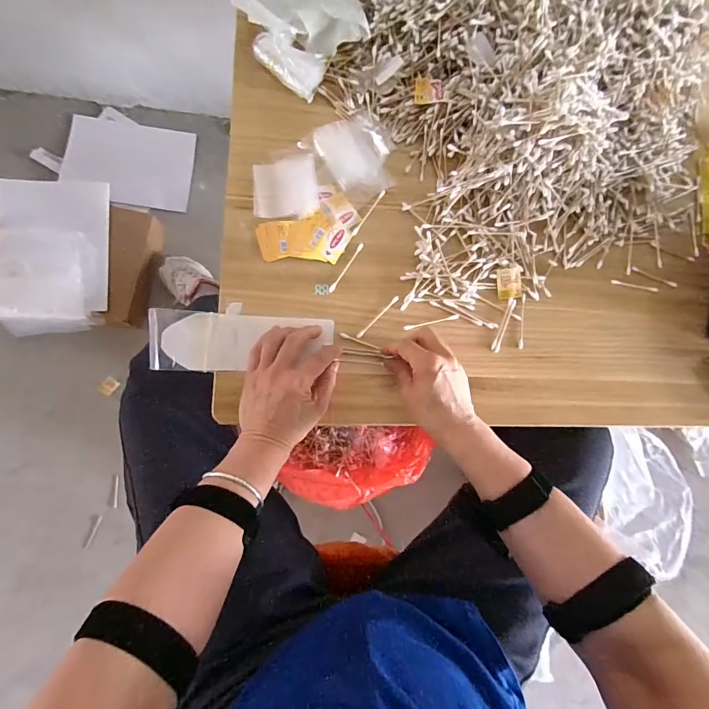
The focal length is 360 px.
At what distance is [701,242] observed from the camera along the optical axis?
571 millimetres

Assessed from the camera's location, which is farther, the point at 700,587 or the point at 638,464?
the point at 700,587

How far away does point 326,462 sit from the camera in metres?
0.83

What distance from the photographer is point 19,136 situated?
1232mm

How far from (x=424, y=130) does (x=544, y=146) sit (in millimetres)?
153

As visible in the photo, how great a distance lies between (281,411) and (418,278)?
24.3cm

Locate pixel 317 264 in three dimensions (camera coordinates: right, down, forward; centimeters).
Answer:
(-4.6, -11.3, 45.2)

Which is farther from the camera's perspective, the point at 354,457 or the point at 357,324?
the point at 354,457

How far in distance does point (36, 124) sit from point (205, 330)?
145.2cm

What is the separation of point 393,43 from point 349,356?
41.5 centimetres

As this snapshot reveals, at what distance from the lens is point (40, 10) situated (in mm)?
1494

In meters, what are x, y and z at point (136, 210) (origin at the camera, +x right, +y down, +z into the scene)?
(-0.609, -0.403, 1.012)

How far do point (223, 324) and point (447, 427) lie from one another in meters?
0.27

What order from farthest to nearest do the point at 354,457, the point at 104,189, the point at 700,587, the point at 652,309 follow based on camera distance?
the point at 700,587, the point at 104,189, the point at 354,457, the point at 652,309

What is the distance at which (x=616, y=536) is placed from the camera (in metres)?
0.92

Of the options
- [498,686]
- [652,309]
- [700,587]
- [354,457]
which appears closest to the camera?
[498,686]

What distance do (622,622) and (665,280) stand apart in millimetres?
493

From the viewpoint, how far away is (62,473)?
1.21 metres

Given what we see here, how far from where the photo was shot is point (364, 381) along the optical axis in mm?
442

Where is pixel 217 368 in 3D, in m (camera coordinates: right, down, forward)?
(-0.157, 0.016, 0.416)

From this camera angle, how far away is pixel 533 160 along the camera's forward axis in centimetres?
44.5

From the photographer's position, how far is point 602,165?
0.50 m
